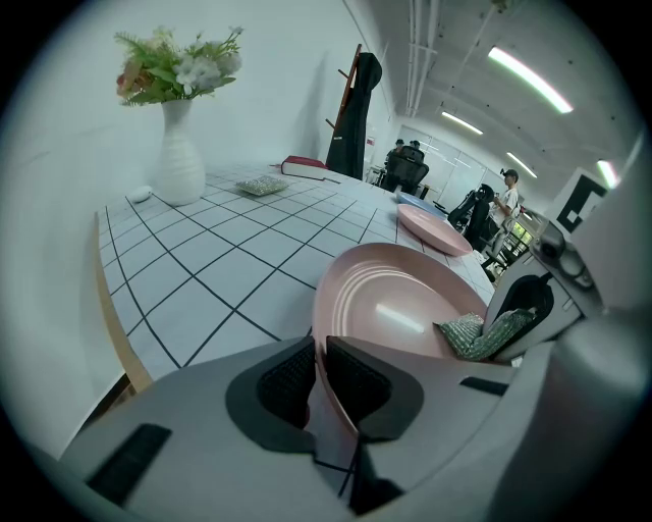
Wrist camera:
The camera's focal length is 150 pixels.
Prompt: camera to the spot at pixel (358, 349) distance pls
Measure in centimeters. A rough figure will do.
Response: 8 cm.

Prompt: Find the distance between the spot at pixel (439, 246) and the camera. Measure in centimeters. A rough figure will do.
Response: 30 cm.

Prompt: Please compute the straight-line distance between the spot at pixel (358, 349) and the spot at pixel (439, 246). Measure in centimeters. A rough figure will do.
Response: 34 cm.

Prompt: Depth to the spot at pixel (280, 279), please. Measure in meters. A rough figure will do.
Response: 0.16 m.

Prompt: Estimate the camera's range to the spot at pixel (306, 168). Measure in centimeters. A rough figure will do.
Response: 52 cm.

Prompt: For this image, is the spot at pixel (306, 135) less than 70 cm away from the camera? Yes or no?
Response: No.

